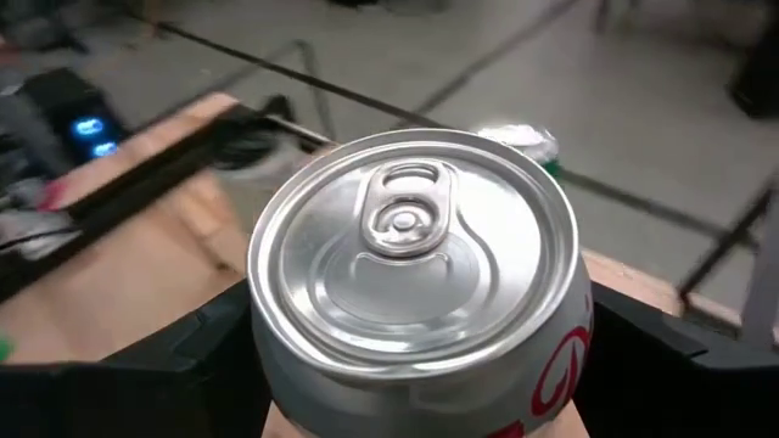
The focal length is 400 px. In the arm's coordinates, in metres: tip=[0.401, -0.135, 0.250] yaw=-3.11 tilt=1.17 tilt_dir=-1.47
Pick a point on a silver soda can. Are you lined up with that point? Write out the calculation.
Silver soda can: at (415, 243)
Going straight down, the gripper lands at: (425, 283)
Error right in the image ~ -0.001 m
Error up in the image ~ -0.016 m (measured in the arm's xy plane; from this camera angle, the point appears above the landing spot)
Image right, in the arm's axes = (cos(yaw), sin(yaw)) = (cos(-3.11), sin(-3.11)) = (-1.000, -0.032)
Image up, in the arm's axes = (-sin(yaw), cos(yaw)) = (0.032, -1.000)
Move = error right * image right + error up * image up = -0.001 * (-1.000, -0.032) + (-0.016) * (0.032, -1.000) = (0.000, 0.016) m
Target = tip + move = (0.401, -0.135) + (0.000, 0.016) = (0.401, -0.119) m
Length of the move = sqrt(0.000**2 + 0.016**2) = 0.016 m
Lined up (within 0.02 m)? 0.016 < 0.02, so yes
